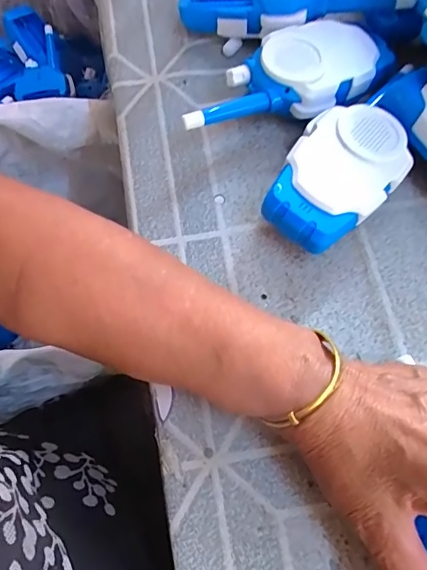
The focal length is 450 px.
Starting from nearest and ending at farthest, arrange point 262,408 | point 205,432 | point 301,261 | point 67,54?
point 262,408, point 205,432, point 301,261, point 67,54

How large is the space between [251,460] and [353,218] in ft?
0.479

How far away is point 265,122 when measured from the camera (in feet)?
1.027

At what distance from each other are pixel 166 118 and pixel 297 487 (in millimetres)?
251

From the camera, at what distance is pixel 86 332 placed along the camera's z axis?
23.8 centimetres

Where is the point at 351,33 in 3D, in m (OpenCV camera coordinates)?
(0.089, -0.163, 0.292)

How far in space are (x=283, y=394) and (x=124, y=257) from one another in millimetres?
106

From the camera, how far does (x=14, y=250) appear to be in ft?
0.745

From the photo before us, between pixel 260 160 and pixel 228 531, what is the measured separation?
225 millimetres

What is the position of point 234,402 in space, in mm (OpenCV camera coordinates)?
(10, 57, 219)

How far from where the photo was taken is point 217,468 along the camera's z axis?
241 millimetres

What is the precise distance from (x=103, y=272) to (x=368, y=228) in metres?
0.168

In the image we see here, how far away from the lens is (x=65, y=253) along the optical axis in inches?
9.11

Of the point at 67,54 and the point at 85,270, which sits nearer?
the point at 85,270

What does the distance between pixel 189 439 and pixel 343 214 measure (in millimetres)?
152

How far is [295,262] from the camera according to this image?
0.282 m

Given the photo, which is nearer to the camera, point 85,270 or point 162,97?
point 85,270

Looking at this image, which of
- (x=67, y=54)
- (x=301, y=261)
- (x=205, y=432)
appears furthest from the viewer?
(x=67, y=54)

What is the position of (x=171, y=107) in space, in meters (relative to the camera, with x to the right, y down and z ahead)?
(-0.030, -0.127, 0.323)

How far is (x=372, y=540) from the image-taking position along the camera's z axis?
7.69 inches

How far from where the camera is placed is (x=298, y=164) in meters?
0.261

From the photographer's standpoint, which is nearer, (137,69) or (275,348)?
(275,348)

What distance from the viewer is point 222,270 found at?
0.281 meters
